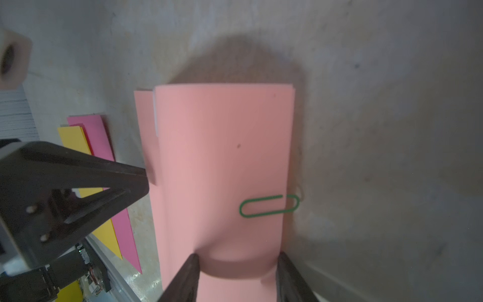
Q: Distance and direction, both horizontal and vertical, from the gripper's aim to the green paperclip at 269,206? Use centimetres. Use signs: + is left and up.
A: -1.3, 3.6
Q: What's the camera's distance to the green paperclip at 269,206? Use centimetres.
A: 7.7
